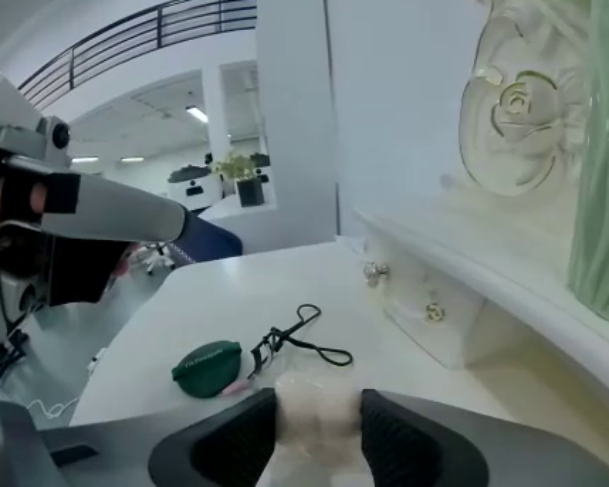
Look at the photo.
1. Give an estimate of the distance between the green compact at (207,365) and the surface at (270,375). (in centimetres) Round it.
They're about 5cm apart.
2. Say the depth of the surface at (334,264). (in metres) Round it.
Somewhere near 0.30m.
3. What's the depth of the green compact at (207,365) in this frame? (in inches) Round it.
About 5in.
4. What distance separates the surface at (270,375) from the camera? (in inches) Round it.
It's about 5in away.
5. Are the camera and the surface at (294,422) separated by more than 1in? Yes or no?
Yes
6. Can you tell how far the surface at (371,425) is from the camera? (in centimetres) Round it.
About 7cm.
